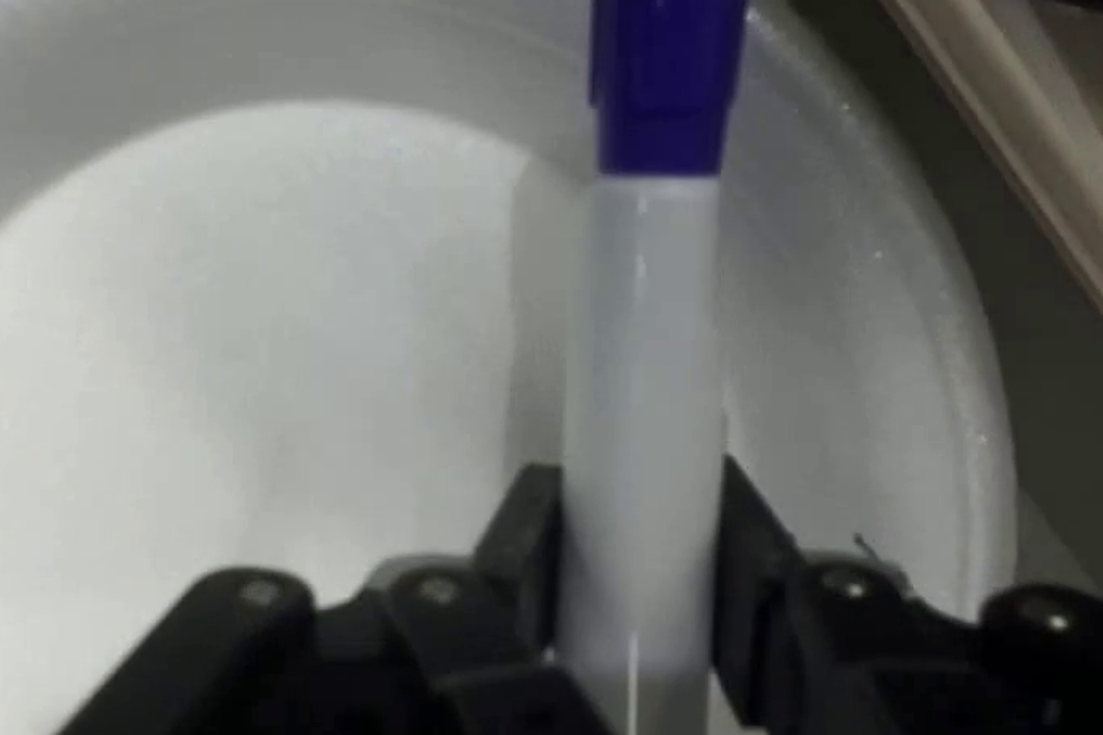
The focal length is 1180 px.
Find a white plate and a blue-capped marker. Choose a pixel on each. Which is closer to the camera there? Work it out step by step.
White plate: at (90, 320), depth ≈ 19.5 cm
Blue-capped marker: at (647, 437), depth ≈ 15.0 cm
Comparison: 15.0 < 19.5
Answer: blue-capped marker
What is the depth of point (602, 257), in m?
0.15
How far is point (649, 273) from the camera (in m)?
0.15
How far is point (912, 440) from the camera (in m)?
0.20
